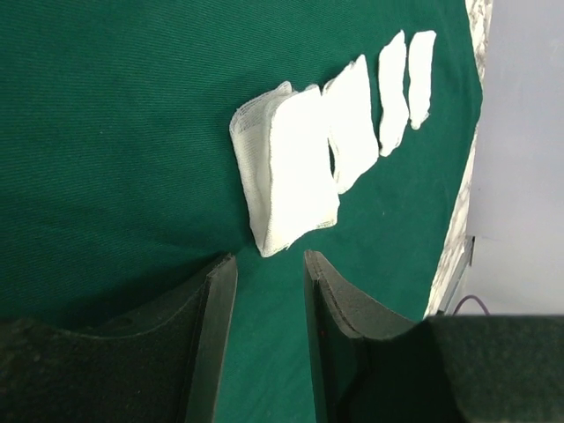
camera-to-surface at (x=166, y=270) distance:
12.3 cm.
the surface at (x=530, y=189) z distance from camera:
62.5 cm.
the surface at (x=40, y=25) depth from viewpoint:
7.9 cm.
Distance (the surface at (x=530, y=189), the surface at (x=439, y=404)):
73.9 cm.
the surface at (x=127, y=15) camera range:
9.4 cm.
